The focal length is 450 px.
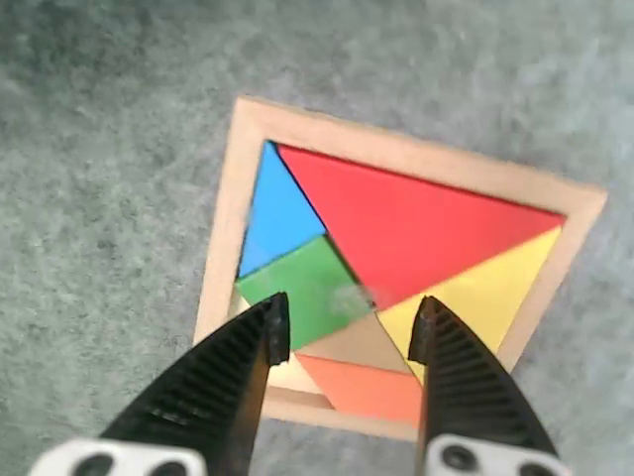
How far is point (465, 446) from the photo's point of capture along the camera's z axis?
74mm

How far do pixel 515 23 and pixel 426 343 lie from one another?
3.90 inches

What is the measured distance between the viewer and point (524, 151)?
0.15m

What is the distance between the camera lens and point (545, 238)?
0.16 m

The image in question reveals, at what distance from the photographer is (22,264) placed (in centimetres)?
16.1

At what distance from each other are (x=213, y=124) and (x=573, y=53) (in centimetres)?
11.5

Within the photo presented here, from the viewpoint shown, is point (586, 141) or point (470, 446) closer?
point (470, 446)

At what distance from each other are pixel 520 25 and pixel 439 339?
0.10 meters

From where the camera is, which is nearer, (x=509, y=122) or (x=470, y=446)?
(x=470, y=446)

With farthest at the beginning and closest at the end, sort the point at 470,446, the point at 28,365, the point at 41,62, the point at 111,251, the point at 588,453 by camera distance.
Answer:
the point at 588,453, the point at 28,365, the point at 111,251, the point at 41,62, the point at 470,446

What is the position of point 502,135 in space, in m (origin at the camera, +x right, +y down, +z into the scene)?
(0.063, -0.032, 0.150)

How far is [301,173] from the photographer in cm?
14.2

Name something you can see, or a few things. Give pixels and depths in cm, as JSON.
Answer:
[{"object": "wooden tray", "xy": [226, 227], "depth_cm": 15.0}]

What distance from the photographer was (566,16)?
136 mm

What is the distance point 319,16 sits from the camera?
0.13 m

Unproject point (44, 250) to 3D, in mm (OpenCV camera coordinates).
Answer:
(-94, 6, 159)

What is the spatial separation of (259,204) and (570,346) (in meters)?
0.14

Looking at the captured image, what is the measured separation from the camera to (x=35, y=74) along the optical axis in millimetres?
135
